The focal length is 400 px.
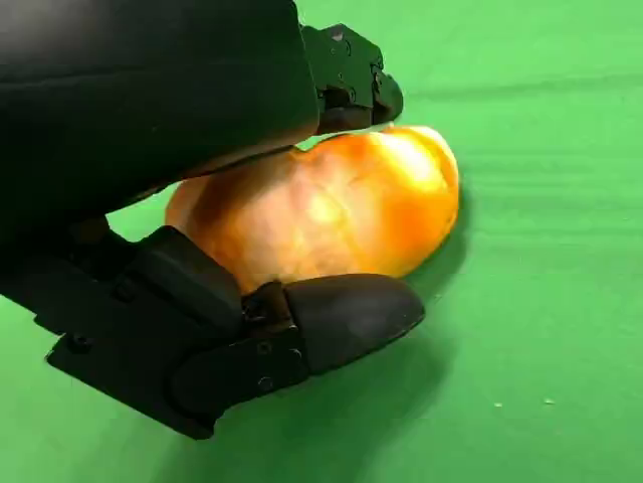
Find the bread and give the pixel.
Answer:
(332, 205)

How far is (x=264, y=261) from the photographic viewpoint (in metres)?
0.12
